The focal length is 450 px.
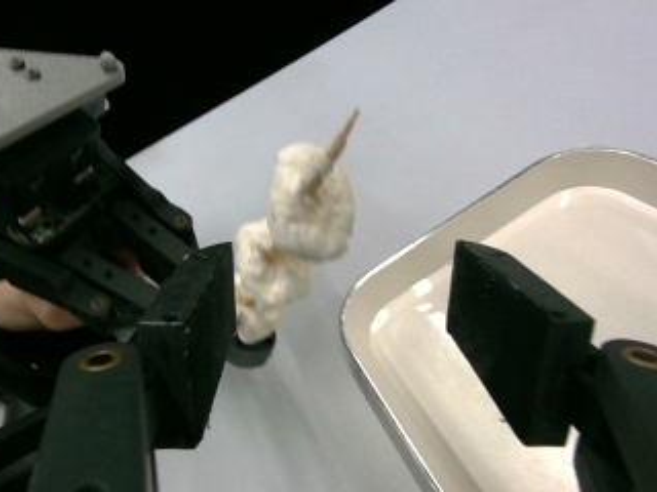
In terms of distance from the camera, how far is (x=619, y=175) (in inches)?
8.02

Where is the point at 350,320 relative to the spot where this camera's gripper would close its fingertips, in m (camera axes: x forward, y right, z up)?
(0.085, 0.006, -0.027)

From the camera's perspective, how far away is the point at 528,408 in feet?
0.252

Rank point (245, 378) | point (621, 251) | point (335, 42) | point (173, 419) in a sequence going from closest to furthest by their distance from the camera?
point (173, 419), point (621, 251), point (245, 378), point (335, 42)

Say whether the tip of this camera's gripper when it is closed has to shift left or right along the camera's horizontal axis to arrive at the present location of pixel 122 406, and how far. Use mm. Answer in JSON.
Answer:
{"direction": "left", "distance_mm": 28}

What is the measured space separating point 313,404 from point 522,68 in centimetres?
26.2

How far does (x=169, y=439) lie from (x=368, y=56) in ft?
1.342

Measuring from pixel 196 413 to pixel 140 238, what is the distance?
132 millimetres

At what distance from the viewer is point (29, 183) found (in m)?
0.145

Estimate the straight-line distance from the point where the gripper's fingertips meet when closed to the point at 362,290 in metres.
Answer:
0.094

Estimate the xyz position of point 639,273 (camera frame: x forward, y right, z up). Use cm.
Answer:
(17.8, 12.0, -1.1)

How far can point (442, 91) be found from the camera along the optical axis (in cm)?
32.8

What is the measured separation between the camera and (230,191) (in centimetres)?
34.4

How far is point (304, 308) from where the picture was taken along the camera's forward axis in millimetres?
234

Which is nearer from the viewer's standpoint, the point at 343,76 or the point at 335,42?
the point at 343,76

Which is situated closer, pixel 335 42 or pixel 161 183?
pixel 161 183

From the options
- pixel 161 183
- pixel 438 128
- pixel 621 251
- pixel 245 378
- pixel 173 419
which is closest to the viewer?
pixel 173 419

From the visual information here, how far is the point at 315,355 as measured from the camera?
0.211 metres

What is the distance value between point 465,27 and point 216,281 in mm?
380

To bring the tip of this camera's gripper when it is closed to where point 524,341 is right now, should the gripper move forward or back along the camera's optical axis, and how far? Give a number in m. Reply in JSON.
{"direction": "back", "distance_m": 0.036}

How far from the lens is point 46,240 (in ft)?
0.543

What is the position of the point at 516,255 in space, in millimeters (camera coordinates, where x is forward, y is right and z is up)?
(206, 84, -4)

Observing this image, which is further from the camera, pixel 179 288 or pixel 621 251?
pixel 621 251

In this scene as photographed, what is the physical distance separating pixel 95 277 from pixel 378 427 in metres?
0.126

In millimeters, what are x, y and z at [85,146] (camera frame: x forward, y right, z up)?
(162, -91, 37)

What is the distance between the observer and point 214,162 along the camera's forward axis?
38.5cm

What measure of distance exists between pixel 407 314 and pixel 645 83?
0.191 m
